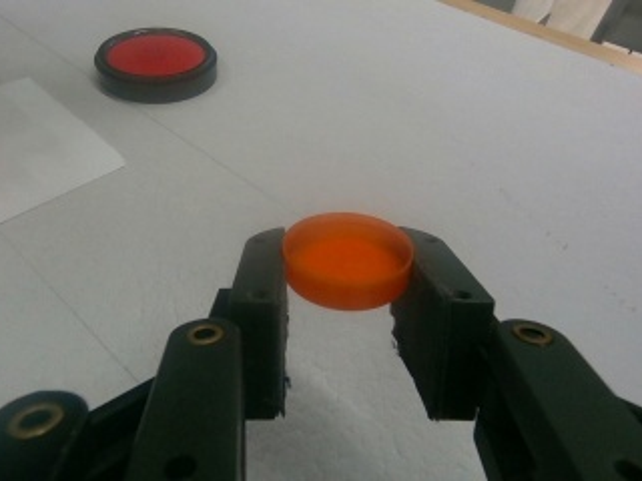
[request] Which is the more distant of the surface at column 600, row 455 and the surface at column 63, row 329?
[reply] In terms of distance to the camera, between the surface at column 600, row 455 and the surface at column 63, row 329 the larger belongs to the surface at column 63, row 329.
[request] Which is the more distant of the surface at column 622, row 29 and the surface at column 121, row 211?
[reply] In terms of distance to the camera, between the surface at column 622, row 29 and the surface at column 121, row 211 the larger belongs to the surface at column 622, row 29.
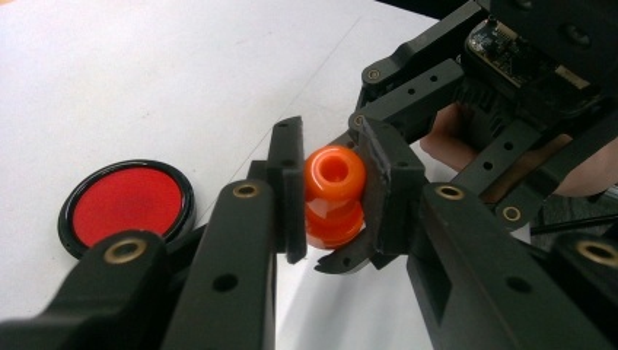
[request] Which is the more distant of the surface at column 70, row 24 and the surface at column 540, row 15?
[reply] In terms of distance to the camera, between the surface at column 70, row 24 and the surface at column 540, row 15 the larger belongs to the surface at column 70, row 24.
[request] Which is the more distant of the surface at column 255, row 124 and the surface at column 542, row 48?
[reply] In terms of distance to the camera, between the surface at column 255, row 124 and the surface at column 542, row 48 the larger belongs to the surface at column 255, row 124.
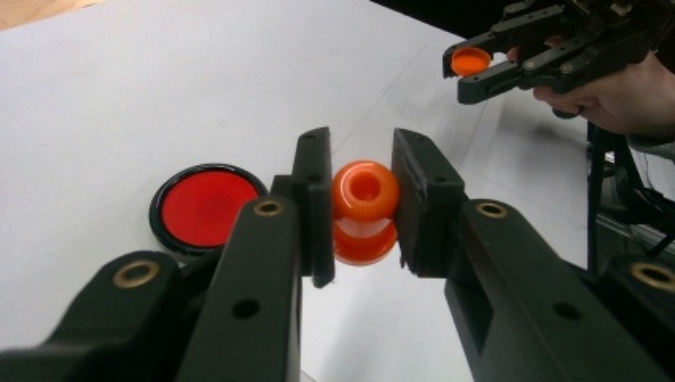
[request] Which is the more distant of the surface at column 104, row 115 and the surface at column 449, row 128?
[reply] In terms of distance to the camera, between the surface at column 104, row 115 and the surface at column 449, row 128 the larger belongs to the surface at column 449, row 128.
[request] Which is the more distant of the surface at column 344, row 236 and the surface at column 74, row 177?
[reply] In terms of distance to the camera, between the surface at column 344, row 236 and the surface at column 74, row 177 the larger belongs to the surface at column 74, row 177.
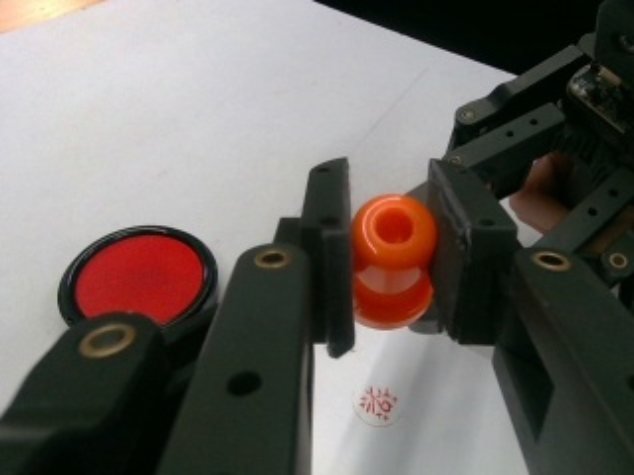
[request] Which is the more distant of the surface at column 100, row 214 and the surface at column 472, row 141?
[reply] In terms of distance to the camera, between the surface at column 100, row 214 and the surface at column 472, row 141 the larger belongs to the surface at column 100, row 214.
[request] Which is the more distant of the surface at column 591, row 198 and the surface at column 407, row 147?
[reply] In terms of distance to the camera, between the surface at column 591, row 198 and the surface at column 407, row 147 the larger belongs to the surface at column 407, row 147.
